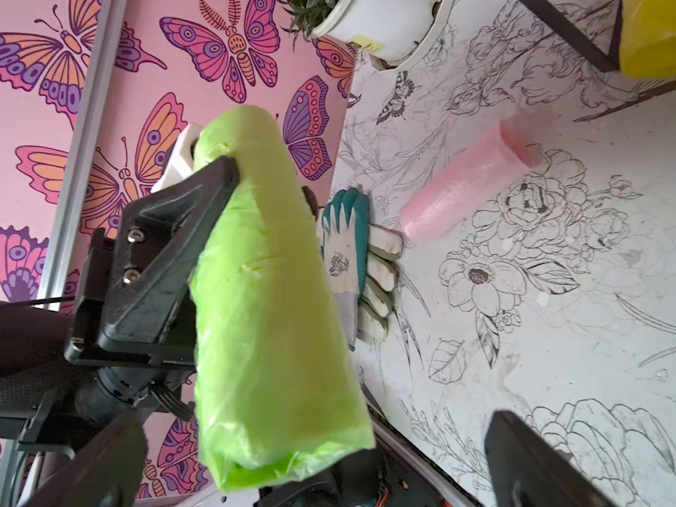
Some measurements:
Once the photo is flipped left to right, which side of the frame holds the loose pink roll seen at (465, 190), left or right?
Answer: left
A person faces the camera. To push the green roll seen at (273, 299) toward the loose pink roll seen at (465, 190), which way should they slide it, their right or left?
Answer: left
